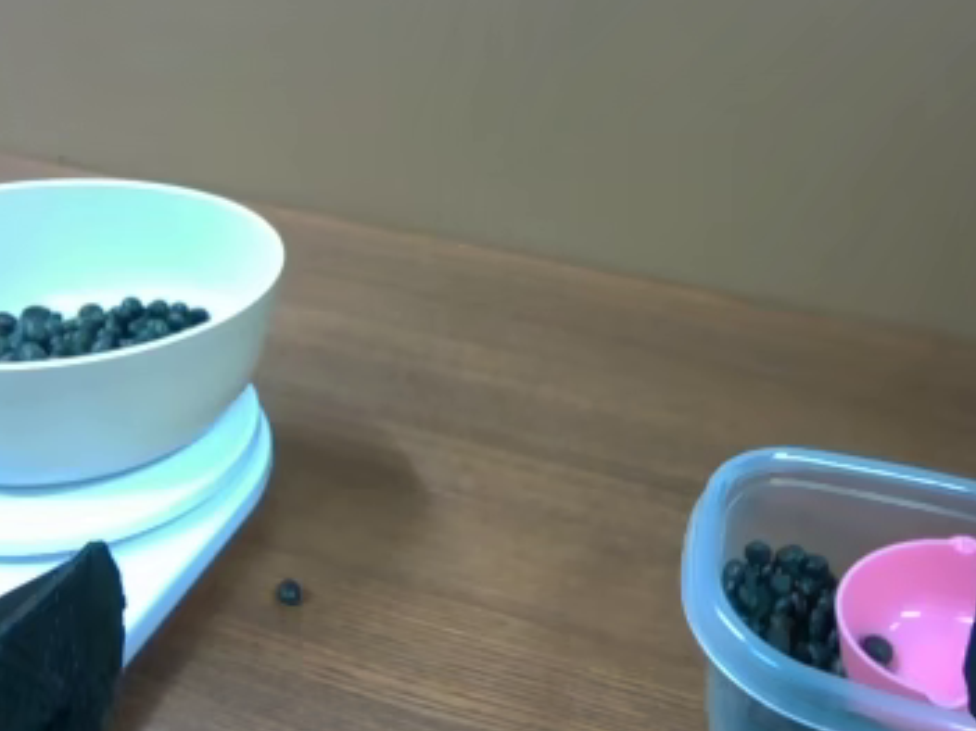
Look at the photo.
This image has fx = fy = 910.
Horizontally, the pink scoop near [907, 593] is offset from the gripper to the right.
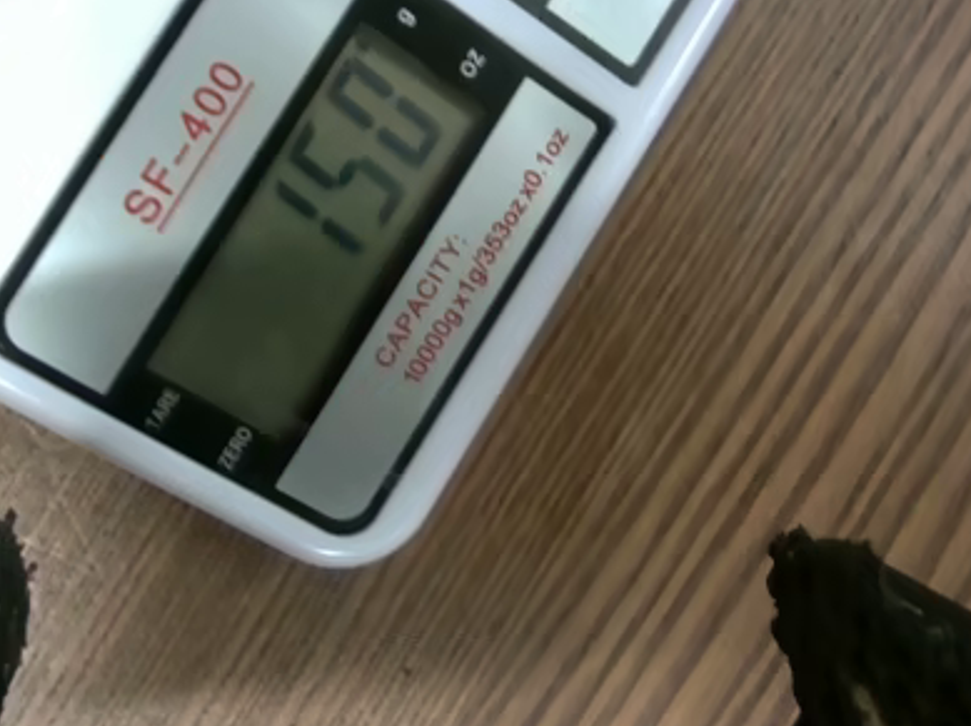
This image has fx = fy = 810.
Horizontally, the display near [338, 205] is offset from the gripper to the left.
